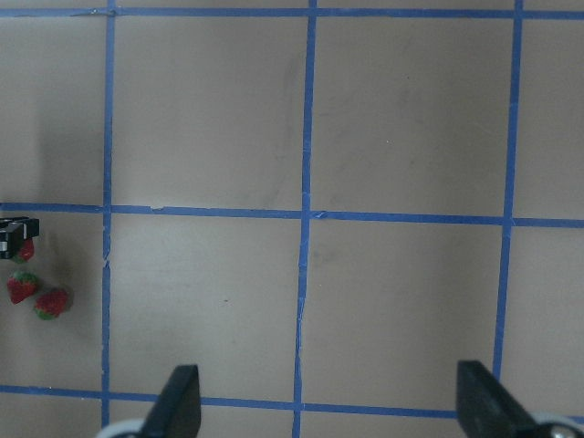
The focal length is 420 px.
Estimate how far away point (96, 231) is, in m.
0.524
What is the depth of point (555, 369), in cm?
50.7
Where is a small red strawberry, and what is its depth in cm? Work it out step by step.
Pixel: (23, 285)
Edge pixels: (15, 272), (28, 296)
Span in the image = √((28 - 15)² + (296 - 272)²) = 27 px
Physical span ≈ 3.3 cm
Depth = focal length × physical span / span in the image = 420 × 3.3 / 27 = 51.3 cm
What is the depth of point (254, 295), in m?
0.520
